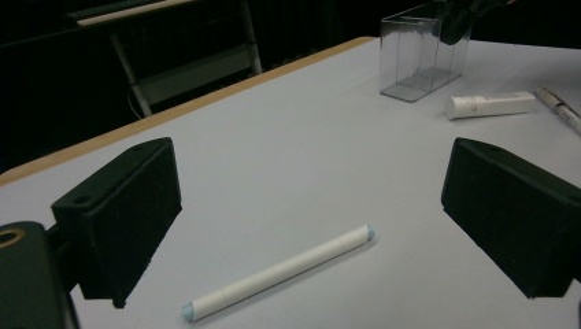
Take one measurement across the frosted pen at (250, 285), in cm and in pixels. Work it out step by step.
Actual span ≈ 14.6 cm
Edges: (184, 315), (373, 231)
Apparent span = √((373 - 184)² + (315 - 231)²) = 207 px
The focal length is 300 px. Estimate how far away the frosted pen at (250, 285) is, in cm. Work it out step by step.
Distance = focal length · actual span / apparent span = 300 · 14.6 / 207 = 21.2 cm
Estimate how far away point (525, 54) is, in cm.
48.2
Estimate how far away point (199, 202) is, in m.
0.30
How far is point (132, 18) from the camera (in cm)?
108.7
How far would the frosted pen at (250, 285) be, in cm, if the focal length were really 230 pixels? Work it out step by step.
Distance = focal length · actual span / apparent span = 230 · 14.6 / 207 = 16.2 cm
